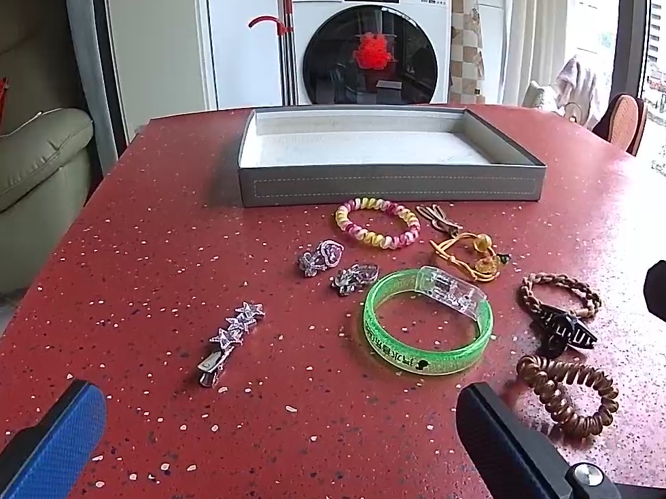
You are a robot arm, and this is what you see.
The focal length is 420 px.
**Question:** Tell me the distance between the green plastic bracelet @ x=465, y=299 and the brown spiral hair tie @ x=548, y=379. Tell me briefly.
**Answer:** About 0.070 meters, straight-line.

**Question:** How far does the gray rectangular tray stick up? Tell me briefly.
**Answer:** I'd say 0.037 meters.

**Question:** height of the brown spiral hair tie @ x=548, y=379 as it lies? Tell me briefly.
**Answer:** I'd say 0.021 meters.

